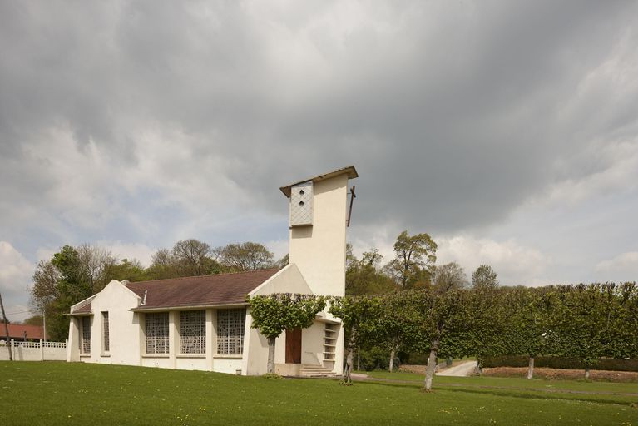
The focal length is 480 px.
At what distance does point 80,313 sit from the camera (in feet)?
101

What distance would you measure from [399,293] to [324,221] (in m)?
6.81

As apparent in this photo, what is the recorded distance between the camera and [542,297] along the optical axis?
89.6 ft

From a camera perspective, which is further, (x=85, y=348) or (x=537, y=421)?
(x=85, y=348)

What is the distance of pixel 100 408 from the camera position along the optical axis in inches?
439

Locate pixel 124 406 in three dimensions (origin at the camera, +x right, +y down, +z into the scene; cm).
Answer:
(-475, 472, 1169)

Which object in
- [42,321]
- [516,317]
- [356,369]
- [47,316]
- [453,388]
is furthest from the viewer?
[42,321]

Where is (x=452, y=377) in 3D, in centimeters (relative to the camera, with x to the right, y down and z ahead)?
(871, 1075, 3133)

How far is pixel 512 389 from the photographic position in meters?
22.7

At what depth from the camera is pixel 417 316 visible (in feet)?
74.9

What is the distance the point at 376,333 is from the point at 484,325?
15181 mm

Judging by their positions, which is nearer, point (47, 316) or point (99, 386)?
point (99, 386)

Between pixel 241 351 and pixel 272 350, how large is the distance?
7.33 feet

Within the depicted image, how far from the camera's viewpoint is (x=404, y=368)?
39844 millimetres

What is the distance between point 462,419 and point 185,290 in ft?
65.6

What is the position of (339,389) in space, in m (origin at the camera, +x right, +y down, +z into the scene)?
(0.82, 6.95, 18.81)

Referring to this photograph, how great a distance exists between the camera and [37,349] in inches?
1307

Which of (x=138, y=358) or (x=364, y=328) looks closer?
(x=364, y=328)

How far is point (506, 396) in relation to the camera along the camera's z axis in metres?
19.1

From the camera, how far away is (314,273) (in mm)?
30281

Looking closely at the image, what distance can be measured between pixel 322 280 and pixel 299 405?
16.5m

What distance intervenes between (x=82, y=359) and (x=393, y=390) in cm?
2199

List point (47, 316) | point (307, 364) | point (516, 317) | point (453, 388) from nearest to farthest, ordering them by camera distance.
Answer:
point (453, 388)
point (307, 364)
point (516, 317)
point (47, 316)
